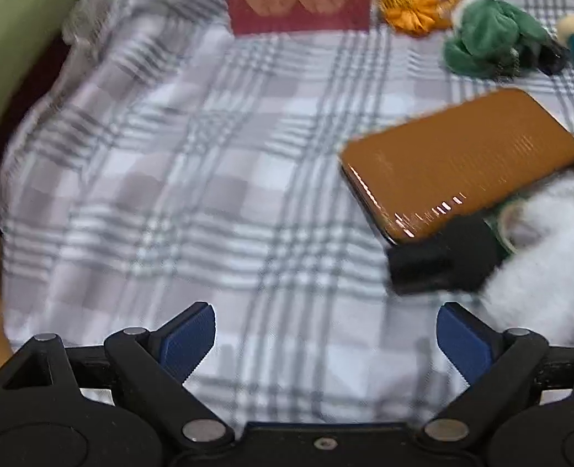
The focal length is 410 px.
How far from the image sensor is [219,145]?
27.5 cm

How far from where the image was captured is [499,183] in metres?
0.208

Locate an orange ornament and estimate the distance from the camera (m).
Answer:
(415, 2), 0.318 m

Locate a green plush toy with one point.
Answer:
(489,38)

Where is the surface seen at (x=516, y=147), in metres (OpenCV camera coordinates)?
(0.139, -0.052, 0.219)

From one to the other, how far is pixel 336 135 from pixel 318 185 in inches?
1.80

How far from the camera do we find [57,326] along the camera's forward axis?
0.738ft

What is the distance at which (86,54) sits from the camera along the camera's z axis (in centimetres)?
32.5

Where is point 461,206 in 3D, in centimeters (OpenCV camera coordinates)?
(9.3, -1.4, 20.5)

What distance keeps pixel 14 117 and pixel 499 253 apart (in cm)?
35.8

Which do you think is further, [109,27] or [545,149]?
[109,27]

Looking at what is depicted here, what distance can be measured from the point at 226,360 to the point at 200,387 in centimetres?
2.1

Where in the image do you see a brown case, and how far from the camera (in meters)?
(456, 162), 0.221 meters

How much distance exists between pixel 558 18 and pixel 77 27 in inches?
18.77

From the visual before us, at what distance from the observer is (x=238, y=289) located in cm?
22.5

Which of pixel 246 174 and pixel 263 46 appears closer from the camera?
pixel 246 174

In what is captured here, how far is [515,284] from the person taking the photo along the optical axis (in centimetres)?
14.8

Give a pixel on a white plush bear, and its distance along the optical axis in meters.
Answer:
[572,251], 0.150 meters

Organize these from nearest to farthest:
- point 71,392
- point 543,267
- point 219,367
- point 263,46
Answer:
point 71,392 → point 543,267 → point 219,367 → point 263,46

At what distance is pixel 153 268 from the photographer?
0.240 meters

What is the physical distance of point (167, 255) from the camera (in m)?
0.240
